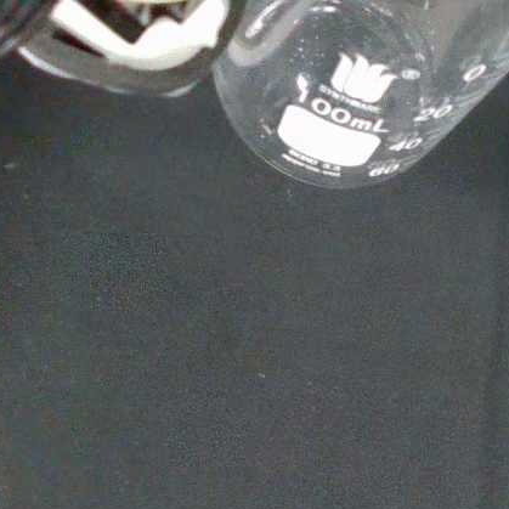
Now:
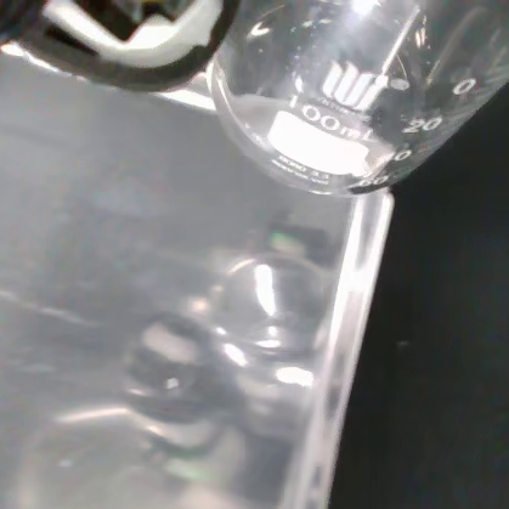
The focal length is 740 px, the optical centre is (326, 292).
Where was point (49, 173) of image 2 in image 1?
out of view
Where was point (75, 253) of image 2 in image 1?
out of view
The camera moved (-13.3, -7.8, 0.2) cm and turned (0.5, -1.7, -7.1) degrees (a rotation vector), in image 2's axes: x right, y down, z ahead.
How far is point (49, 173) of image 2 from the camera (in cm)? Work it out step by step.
In image 1: out of view, so can't triangulate
Depth by eye ≈ 28.3 cm
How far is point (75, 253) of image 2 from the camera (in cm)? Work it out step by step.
In image 1: out of view, so can't triangulate
Depth by eye ≈ 27.4 cm
